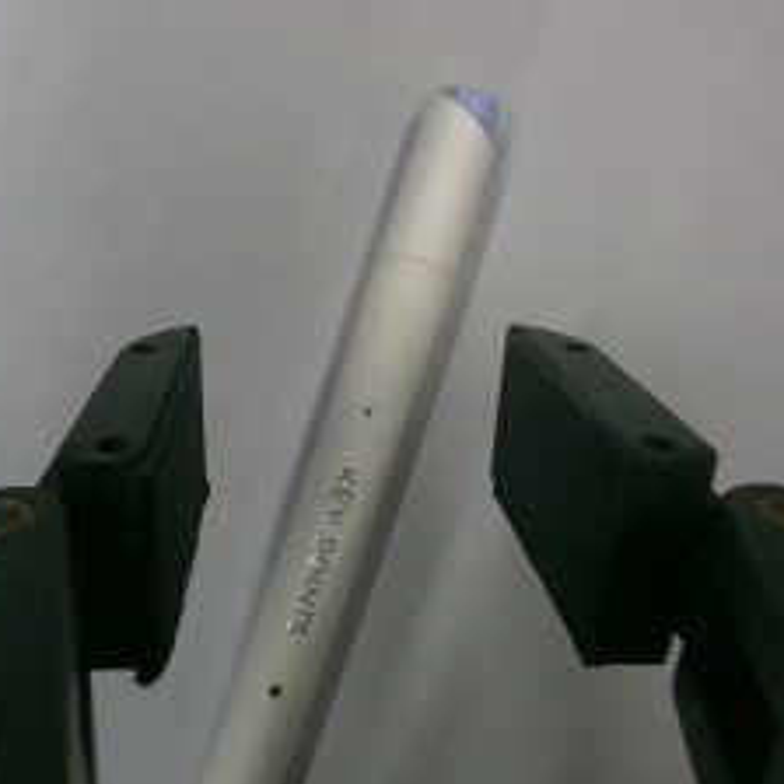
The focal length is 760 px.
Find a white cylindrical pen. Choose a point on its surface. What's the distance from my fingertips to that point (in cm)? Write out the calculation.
Where the fingertips would meet: pixel (369, 433), depth ~ 11.2 cm
White cylindrical pen: pixel (383, 435), depth ~ 12.5 cm
Forward = object depth - fingertip depth = 12.5 - 11.2 = 1.3 cm
Right of the fingertips ~ 0.4 cm
Down from the fingertips ~ 0.1 cm
Distance = sqrt(forward**2 + right**2 + down**2) = sqrt(1.3**2 + 0.4**2 + 0.1**2) = 1.4 cm
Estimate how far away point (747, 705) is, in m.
0.069
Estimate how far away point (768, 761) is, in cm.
6.5
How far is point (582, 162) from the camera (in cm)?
12.8
